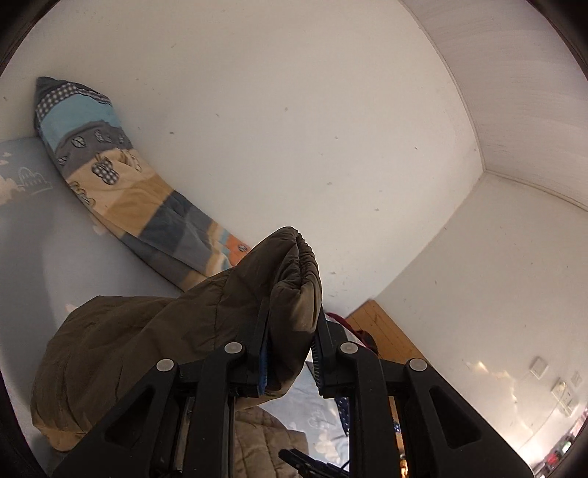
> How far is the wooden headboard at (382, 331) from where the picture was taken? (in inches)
Approx. 51.3 inches
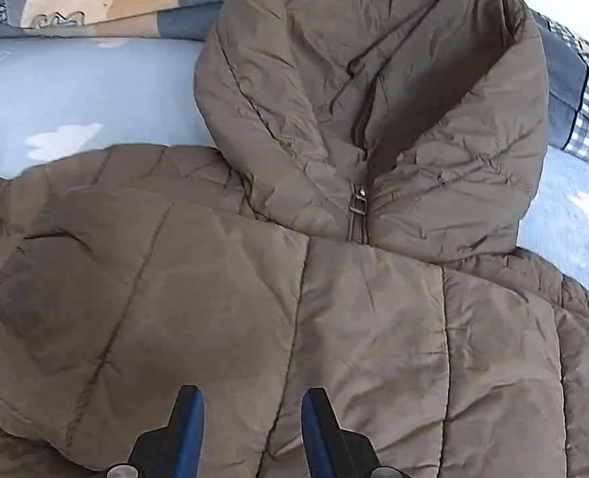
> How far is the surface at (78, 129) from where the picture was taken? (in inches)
Approx. 14.0 inches
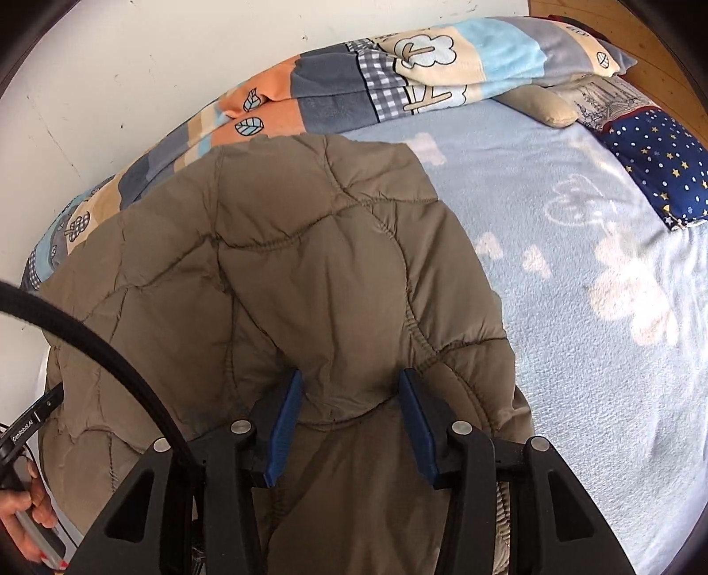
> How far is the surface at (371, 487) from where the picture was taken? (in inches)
Approx. 3.5 inches
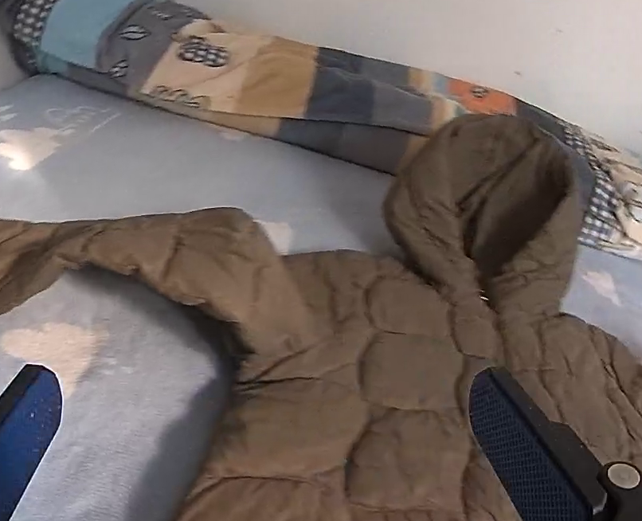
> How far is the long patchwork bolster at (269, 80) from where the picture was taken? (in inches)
Approx. 31.8 inches
